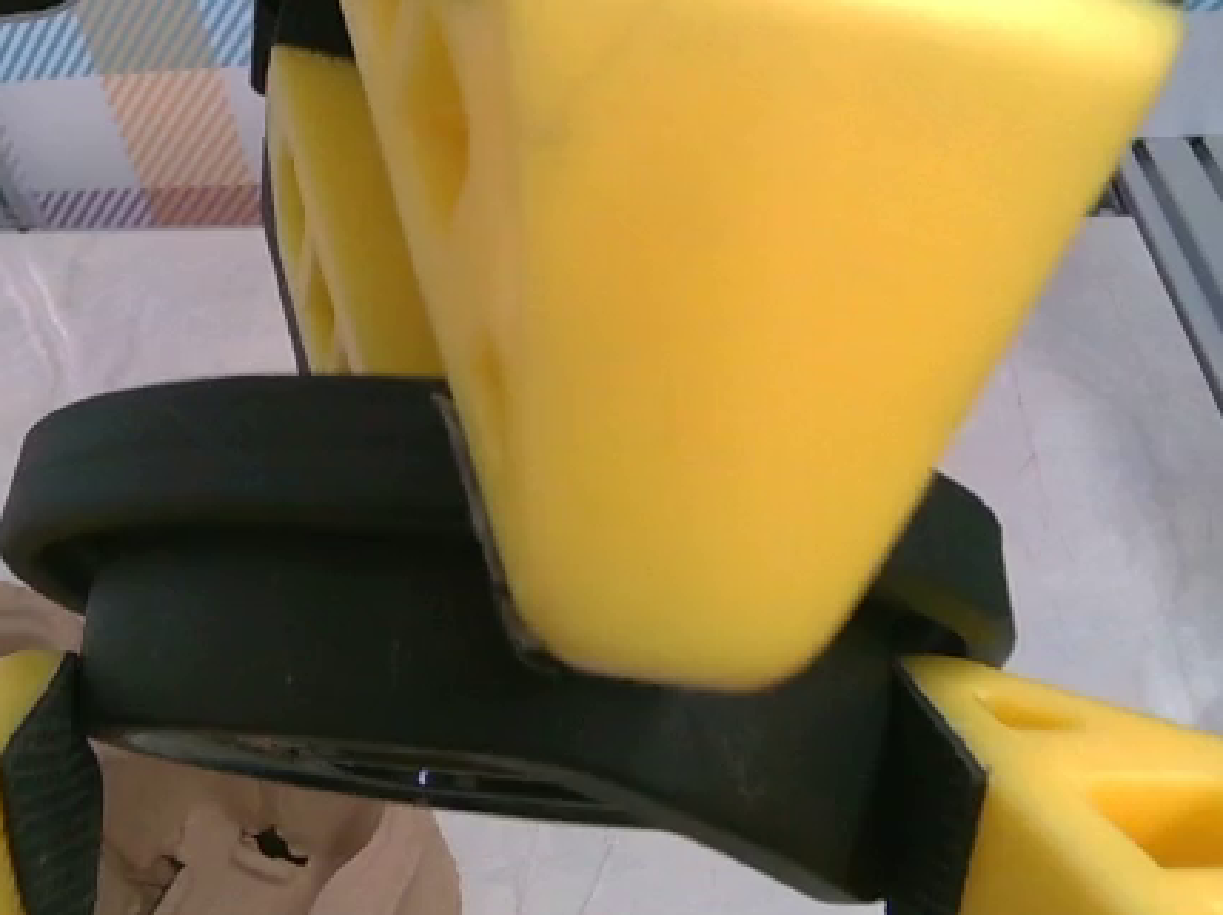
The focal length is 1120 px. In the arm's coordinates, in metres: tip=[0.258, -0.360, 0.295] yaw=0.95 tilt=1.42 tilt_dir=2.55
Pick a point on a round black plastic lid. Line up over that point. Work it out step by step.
Round black plastic lid: pixel (295, 554)
Where the gripper would land: (486, 723)
Gap right in the picture ≈ -0.008 m
Gap up in the picture ≈ -0.006 m, after correcting for the viewing angle (in raw pixels, the point is above the landing spot)
Picture right, in the arm's axes = (cos(yaw), sin(yaw)) = (cos(0.95), sin(0.95)) = (0.582, 0.813)
Picture up, in the arm's axes = (-sin(yaw), cos(yaw)) = (-0.813, 0.582)
Move = gap right × picture right + gap up × picture up = -0.008 × (0.582, 0.813) + (-0.006) × (-0.813, 0.582) = (0.000, -0.010) m
Goal = tip + move = (0.258, -0.360) + (0.000, -0.010) = (0.258, -0.370) m
Length of the move = √(0.000² + (-0.010)²) = 0.010 m
Lined up already (within 0.02 m)? 0.010 < 0.02, so yes
